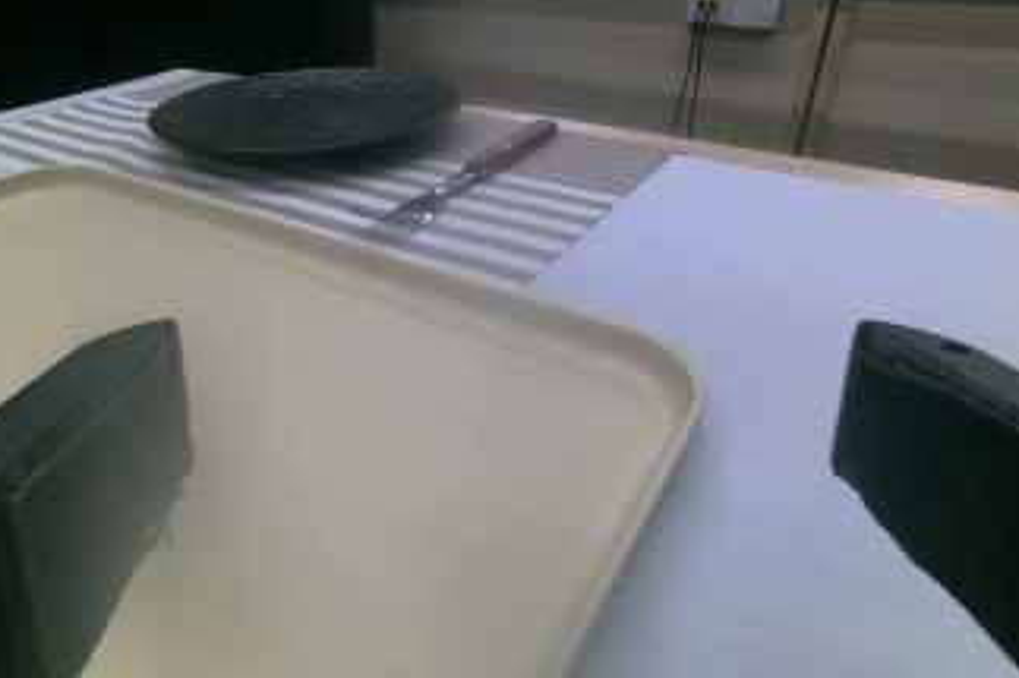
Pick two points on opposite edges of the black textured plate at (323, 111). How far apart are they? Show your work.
True span ≈ 19.9 cm
Opposite edges: (149, 125), (458, 101)
Span in the image = sqrt((458 - 149)^2 + (125 - 101)^2) = 310 px
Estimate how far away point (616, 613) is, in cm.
15.5
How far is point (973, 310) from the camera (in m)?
0.263
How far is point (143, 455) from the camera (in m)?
0.076
